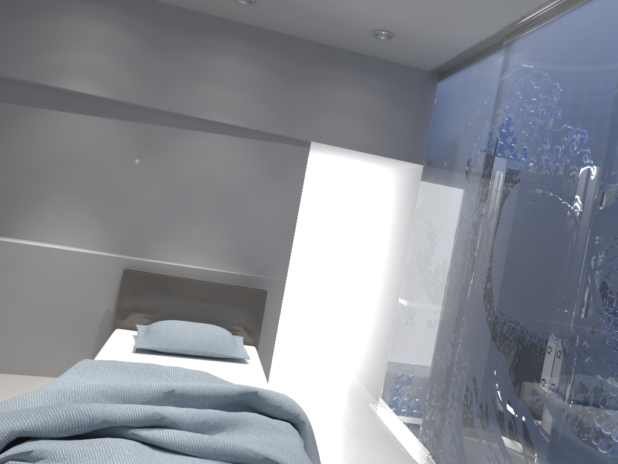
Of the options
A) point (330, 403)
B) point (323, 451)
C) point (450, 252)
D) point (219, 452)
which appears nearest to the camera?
point (219, 452)

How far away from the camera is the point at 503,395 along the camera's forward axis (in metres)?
2.72

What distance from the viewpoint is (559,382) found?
2338mm

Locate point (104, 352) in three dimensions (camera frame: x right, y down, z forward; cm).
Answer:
(-120, 70, 313)

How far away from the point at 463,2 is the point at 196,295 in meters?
2.56

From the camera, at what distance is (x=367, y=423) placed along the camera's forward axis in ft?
13.0

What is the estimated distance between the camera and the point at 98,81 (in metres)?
3.78

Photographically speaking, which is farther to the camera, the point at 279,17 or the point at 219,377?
the point at 279,17

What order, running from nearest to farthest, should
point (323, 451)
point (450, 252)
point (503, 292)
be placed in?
1. point (503, 292)
2. point (323, 451)
3. point (450, 252)

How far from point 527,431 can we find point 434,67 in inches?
110

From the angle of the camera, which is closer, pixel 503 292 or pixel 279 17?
pixel 503 292

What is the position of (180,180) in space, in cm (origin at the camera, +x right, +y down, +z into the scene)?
(-96, -38, 400)

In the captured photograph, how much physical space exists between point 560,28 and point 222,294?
270 cm

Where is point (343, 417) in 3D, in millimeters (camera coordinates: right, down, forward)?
(259, 1378, 3988)

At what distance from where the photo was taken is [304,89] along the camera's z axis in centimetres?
411

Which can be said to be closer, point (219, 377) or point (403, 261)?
point (219, 377)

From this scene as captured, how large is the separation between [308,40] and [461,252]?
198 centimetres

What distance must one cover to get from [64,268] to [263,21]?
224 cm

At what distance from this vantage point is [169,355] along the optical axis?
330 cm

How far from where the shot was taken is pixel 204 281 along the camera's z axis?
3921 mm

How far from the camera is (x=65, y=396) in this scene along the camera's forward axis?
2202mm

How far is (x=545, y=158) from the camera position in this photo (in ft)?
8.89

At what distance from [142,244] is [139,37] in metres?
1.49
